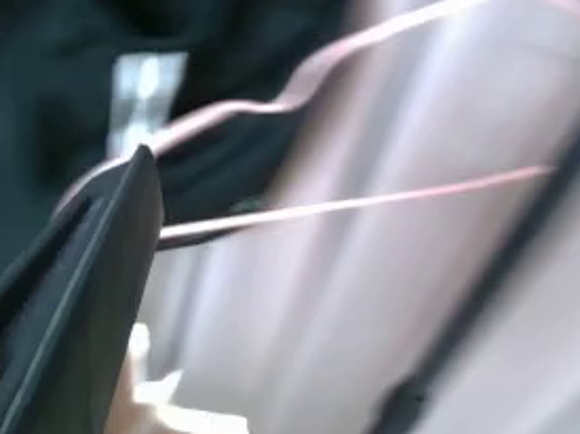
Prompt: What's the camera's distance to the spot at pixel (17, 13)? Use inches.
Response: roughly 20.3 in

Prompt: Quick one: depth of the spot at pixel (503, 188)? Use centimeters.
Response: roughly 75.5 cm

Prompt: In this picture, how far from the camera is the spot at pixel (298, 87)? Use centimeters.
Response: roughly 63.7 cm

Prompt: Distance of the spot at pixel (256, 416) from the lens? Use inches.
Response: roughly 50.8 in

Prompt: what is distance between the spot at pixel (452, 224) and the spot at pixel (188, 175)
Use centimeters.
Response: roughly 33.0 cm

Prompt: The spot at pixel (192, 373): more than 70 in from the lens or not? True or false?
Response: false

